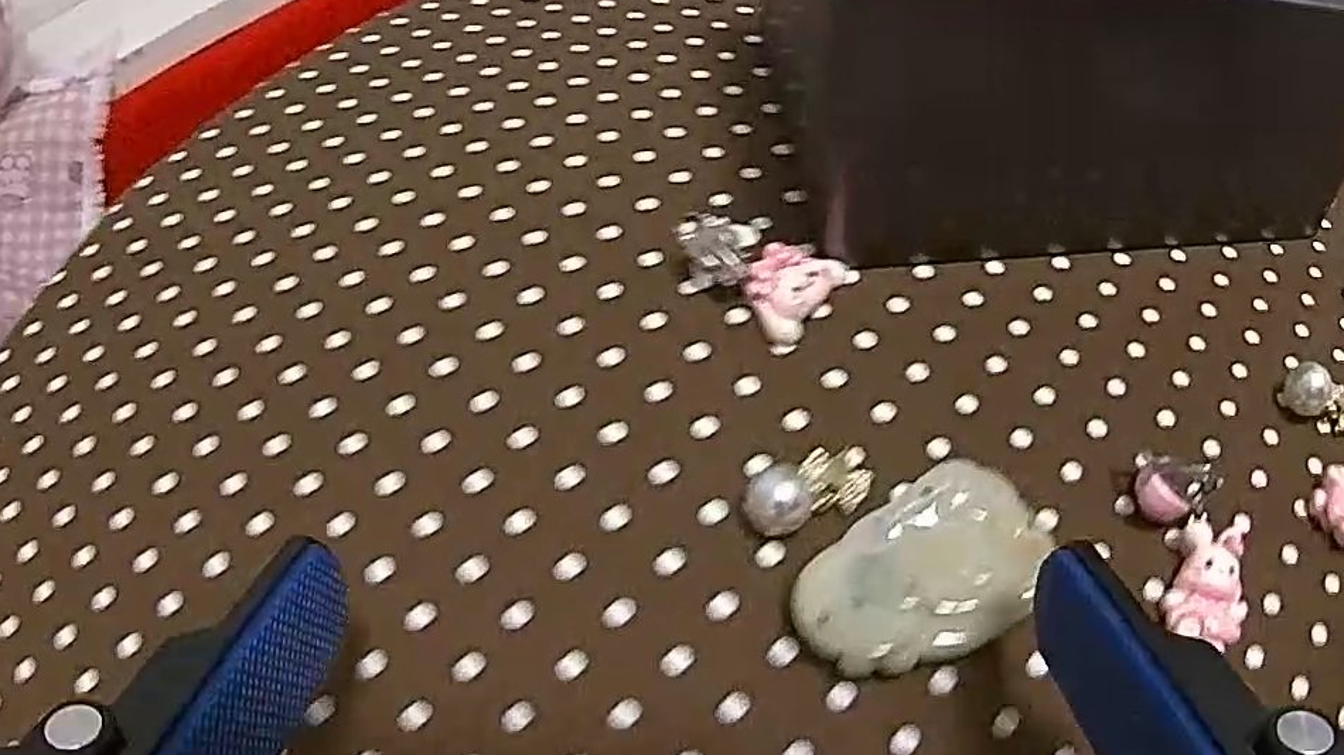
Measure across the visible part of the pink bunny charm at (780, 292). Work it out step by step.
Actual span ≈ 1.8 cm
Opposite edges: (757, 321), (813, 254)
Span in the image = sqrt((813 - 757)^2 + (321 - 254)^2) = 87 px
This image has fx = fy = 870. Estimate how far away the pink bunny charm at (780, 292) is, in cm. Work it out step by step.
Distance = focal length * actual span / span in the image = 870 * 1.8 / 87 = 18.0 cm
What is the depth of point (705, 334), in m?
0.170
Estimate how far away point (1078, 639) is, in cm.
9.6
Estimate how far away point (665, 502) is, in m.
0.145
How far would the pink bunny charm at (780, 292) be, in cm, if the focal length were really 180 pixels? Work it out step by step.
Distance = focal length * actual span / span in the image = 180 * 1.8 / 87 = 3.7 cm
